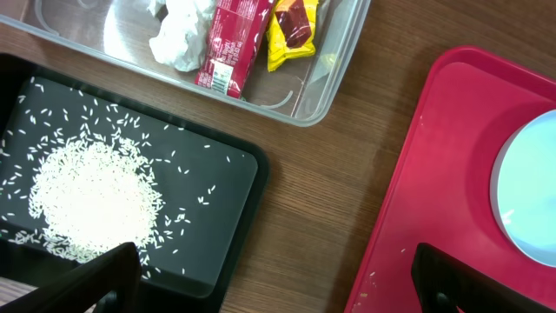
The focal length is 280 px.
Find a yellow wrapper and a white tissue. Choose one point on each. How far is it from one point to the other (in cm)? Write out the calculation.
Yellow wrapper: pixel (290, 34), depth ≈ 26.6 cm
White tissue: pixel (178, 46), depth ≈ 24.0 cm
Difference across the image ≈ 9.9 cm
Depth difference = 26.6 - 24.0 = 2.6 cm
Total distance = sqrt(difference across the image^2 + depth difference^2) = sqrt(9.9^2 + 2.6^2) = 10.2 cm
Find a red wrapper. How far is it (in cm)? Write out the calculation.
Position in the image: (241, 16)
Opposite edges: (209, 34), (258, 50)
Apparent size = sqrt((258 - 209)^2 + (50 - 34)^2) = 52 px
Real size ≈ 4.6 cm
Depth = focal length * real size / apparent size = 280 * 4.6 / 52 = 24.8 cm
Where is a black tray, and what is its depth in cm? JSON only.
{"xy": [170, 294], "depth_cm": 29.2}
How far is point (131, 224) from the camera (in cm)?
28.7
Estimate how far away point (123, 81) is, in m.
0.286
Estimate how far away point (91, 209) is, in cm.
28.2
